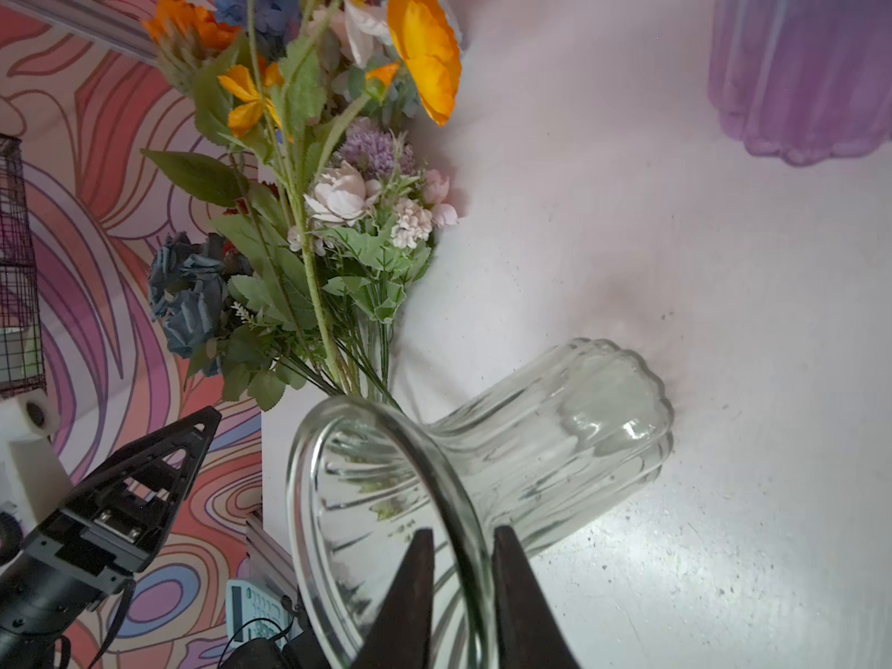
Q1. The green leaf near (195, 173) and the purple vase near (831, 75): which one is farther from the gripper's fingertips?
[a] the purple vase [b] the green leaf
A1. b

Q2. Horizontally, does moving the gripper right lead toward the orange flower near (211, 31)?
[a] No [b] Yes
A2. a

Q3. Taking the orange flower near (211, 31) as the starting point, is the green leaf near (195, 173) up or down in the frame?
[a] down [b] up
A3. a

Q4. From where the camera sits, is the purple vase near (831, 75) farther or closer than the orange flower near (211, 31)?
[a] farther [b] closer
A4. b

